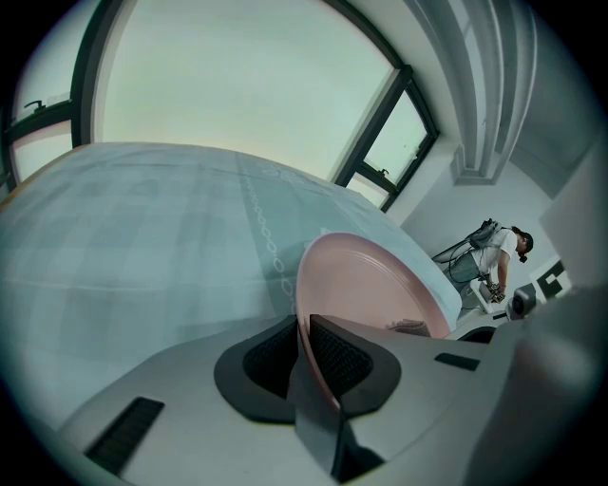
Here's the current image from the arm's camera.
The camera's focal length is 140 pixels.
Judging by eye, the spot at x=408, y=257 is 37.1 cm from the camera.
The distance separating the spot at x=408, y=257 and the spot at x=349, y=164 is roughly 83.6 cm.
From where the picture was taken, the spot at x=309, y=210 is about 29.8 cm away.
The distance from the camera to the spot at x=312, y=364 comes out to 8.5 cm.
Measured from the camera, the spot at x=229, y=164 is 31.5 cm away.
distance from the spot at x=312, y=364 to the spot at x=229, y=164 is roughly 41.6 cm
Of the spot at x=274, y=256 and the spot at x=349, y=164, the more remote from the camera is the spot at x=349, y=164.
